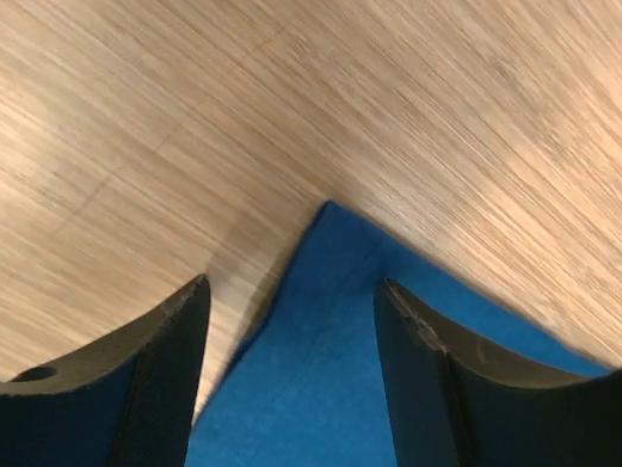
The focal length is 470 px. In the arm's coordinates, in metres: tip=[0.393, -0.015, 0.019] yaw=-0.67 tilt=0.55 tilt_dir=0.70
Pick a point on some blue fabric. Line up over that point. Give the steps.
Blue fabric: at (293, 437)
Where the gripper would land: (293, 281)
Error right in the picture ≈ 0.001 m
Error up in the picture ≈ -0.067 m
Picture right, in the arm's axes = (cos(yaw), sin(yaw)) = (cos(-0.67), sin(-0.67)) = (0.784, -0.621)
Picture up, in the arm's axes = (-sin(yaw), cos(yaw)) = (0.621, 0.784)
Move = error right · picture right + error up · picture up = 0.001 · (0.784, -0.621) + (-0.067) · (0.621, 0.784) = (-0.041, -0.053) m
Target = tip + move = (0.393, -0.015) + (-0.041, -0.053) = (0.352, -0.068) m
Length of the move = √((-0.041)² + (-0.053)²) = 0.067 m
Lined up before the move (within 0.02 m)? 0.067 ≥ 0.02, so no
